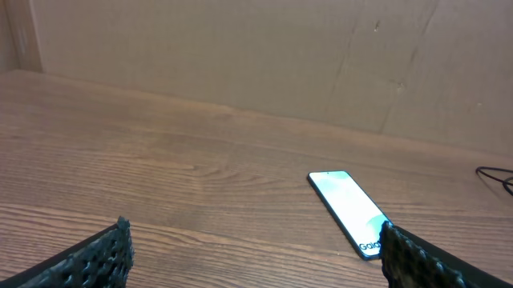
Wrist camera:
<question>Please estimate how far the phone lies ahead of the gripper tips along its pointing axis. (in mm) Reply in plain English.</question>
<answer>The approach depth from the fingertips to the phone is about 199 mm.</answer>
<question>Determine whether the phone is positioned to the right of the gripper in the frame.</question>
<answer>Yes</answer>
